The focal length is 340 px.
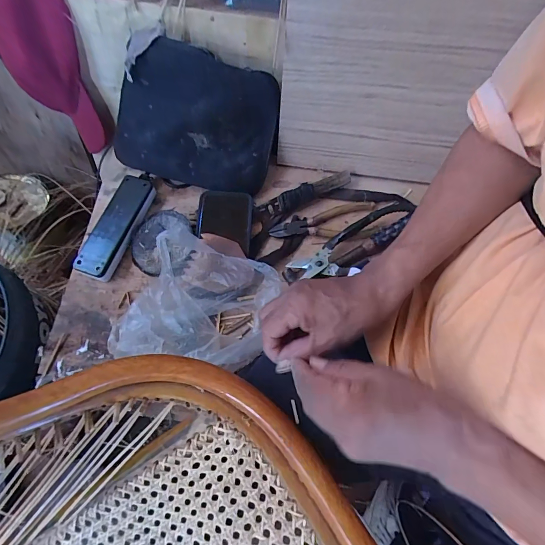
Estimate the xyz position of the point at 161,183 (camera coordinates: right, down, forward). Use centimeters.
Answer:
(-18.0, -14.4, 55.7)

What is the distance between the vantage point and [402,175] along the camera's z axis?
0.553 meters

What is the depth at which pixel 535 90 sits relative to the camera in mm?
251

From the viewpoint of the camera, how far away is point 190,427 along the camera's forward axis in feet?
1.095

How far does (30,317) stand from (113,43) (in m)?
0.442

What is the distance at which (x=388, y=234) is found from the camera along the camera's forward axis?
50.7cm

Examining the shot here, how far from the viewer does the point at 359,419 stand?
0.230 metres

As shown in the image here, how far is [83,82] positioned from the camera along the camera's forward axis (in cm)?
56.4

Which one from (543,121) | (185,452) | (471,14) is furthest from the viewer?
(471,14)

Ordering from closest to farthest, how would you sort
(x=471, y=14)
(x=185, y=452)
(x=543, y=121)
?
(x=543, y=121) < (x=185, y=452) < (x=471, y=14)

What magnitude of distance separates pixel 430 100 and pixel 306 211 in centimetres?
22.6

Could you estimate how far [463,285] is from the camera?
0.284m

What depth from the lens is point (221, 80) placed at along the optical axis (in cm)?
47.7

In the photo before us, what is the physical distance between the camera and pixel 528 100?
259mm

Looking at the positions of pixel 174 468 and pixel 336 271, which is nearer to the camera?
pixel 174 468

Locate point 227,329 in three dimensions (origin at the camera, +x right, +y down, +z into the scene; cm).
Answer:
(-6.2, 7.8, 47.5)

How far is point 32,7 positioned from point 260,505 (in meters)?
0.656

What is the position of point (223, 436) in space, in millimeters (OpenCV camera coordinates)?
(-46, 157, 328)

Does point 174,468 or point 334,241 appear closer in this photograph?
point 174,468

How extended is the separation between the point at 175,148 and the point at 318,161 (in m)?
0.225

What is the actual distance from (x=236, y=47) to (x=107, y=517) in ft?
1.994

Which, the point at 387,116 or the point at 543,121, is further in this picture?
the point at 387,116

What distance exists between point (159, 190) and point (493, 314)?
0.488 metres
